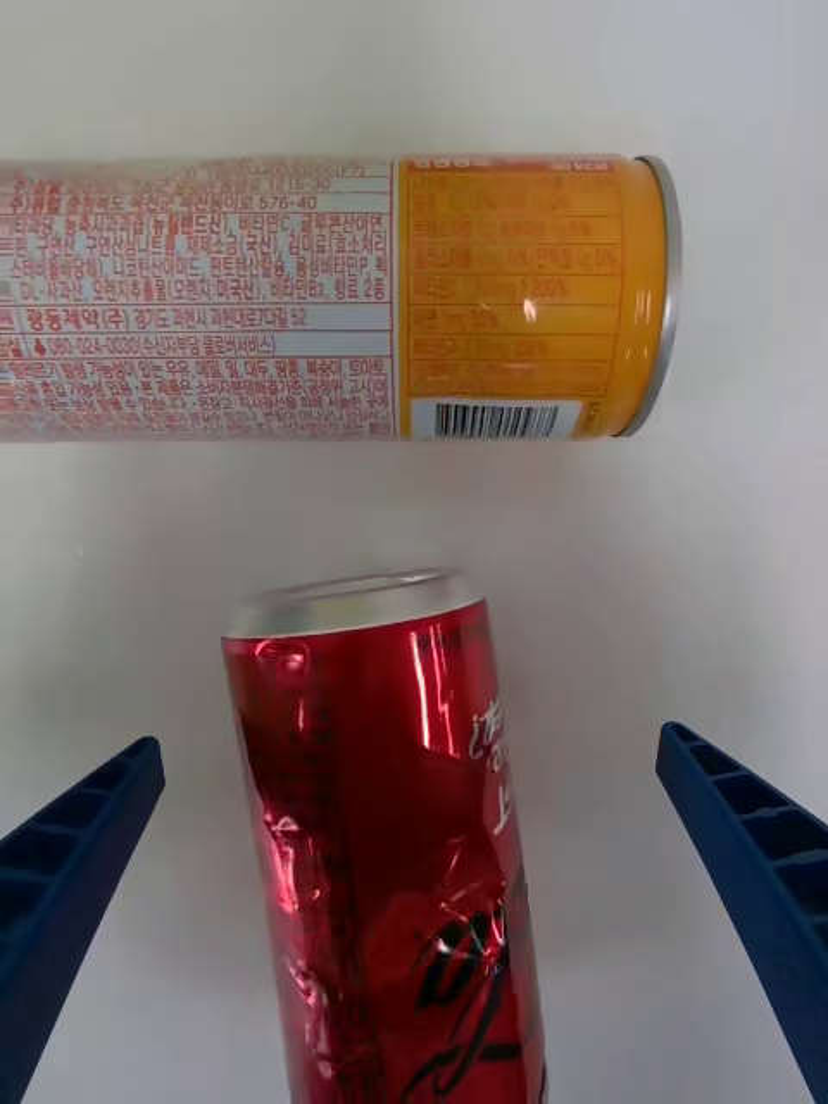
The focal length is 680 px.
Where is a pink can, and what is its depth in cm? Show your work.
Pixel: (326, 297)
Endpoints: (339, 161), (339, 437)
Size in pixels = 437 - 161 = 276 px
Actual size ~ 4.7 cm
Distance from the camera = focal length * actual size / size in pixels = 680 * 4.7 / 276 = 11.6 cm
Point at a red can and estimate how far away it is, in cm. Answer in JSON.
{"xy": [390, 828], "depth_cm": 11.3}
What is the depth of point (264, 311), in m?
0.109
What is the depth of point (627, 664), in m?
0.163
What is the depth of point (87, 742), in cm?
16.4
